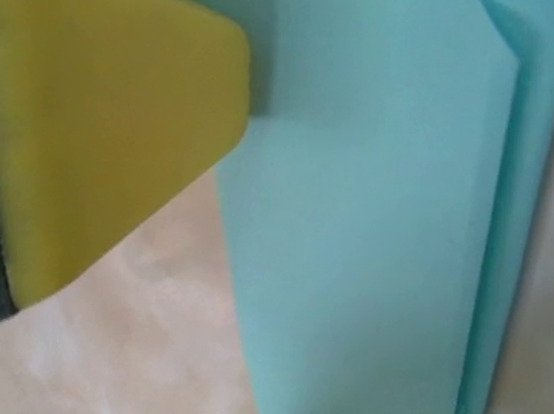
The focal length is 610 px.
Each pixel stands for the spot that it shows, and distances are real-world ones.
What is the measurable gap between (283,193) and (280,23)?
0.076ft

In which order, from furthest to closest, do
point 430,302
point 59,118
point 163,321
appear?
point 163,321 > point 430,302 > point 59,118

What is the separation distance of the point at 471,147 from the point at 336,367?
35mm

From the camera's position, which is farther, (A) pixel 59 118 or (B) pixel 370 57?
(B) pixel 370 57

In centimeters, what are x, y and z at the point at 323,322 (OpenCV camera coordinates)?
(0.7, 1.6, 8.4)

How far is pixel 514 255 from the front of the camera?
0.222ft

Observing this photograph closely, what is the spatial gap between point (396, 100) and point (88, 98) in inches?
1.45

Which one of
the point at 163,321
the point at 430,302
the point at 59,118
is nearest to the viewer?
the point at 59,118

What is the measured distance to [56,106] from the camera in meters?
0.053

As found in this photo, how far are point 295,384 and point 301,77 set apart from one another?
44 millimetres

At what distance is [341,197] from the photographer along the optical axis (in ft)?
0.266

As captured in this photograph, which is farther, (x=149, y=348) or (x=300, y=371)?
(x=149, y=348)

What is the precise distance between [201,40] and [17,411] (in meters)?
0.112

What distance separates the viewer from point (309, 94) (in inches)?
3.26

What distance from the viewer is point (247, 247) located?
9.2 centimetres

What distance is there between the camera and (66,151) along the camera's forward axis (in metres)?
0.055

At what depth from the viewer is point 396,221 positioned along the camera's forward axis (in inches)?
3.00

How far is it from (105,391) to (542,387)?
85 millimetres

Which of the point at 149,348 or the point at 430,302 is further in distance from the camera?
the point at 149,348

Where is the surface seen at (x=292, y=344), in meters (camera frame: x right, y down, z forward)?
(0.002, 0.020, 0.088)

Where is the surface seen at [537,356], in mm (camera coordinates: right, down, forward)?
(30, 17, 67)

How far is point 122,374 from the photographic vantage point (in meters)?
0.115

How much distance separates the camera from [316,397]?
86 millimetres
